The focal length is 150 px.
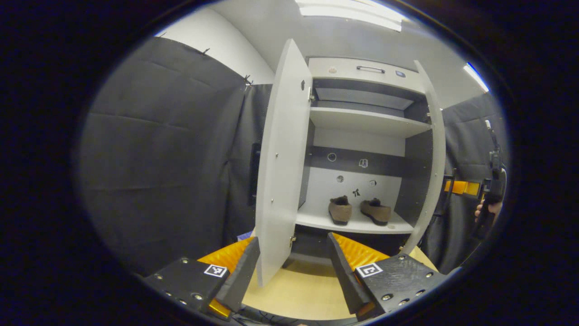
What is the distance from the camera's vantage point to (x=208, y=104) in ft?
2.706

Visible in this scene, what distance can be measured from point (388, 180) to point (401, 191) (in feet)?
0.317

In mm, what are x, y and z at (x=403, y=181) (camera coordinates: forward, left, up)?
(512, -520, -90)

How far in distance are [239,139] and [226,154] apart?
0.184m

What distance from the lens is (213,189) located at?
37.82 inches

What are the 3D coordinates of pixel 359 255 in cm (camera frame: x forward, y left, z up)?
(8.7, -5.8, -8.6)

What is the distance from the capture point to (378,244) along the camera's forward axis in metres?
0.497

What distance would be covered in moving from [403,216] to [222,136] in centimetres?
128.0

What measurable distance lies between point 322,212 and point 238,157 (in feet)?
2.822

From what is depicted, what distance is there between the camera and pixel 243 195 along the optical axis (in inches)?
43.91

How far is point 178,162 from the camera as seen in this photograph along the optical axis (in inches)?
26.22

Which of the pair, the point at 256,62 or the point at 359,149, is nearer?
the point at 359,149

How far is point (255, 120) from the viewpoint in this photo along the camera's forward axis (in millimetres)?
1163

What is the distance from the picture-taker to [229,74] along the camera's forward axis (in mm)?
944

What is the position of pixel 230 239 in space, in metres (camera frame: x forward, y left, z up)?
(1.099, 0.564, -0.800)

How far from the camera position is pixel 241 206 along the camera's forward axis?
1109 millimetres

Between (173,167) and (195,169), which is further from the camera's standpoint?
(195,169)

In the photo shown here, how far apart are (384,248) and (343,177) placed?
0.459m

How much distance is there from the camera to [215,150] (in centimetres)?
96.7

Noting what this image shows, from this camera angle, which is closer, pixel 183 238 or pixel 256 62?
pixel 183 238

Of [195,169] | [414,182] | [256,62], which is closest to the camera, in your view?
[414,182]

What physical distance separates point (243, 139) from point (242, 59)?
3.984ft

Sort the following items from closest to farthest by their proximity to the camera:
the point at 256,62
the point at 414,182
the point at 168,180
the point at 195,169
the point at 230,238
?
the point at 414,182
the point at 168,180
the point at 195,169
the point at 230,238
the point at 256,62
